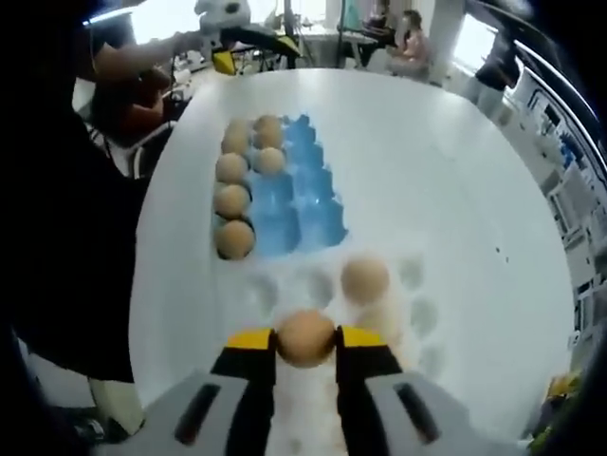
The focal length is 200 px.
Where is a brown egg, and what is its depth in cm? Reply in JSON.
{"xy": [306, 334], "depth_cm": 9.8}
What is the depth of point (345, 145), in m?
0.297
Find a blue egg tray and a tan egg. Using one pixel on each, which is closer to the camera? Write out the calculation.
Blue egg tray: at (294, 214), depth ≈ 20.3 cm
Tan egg: at (234, 237), depth ≈ 17.8 cm
Depths: 17.8 < 20.3
Closer: tan egg
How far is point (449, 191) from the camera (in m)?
0.264
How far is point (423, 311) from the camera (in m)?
0.164
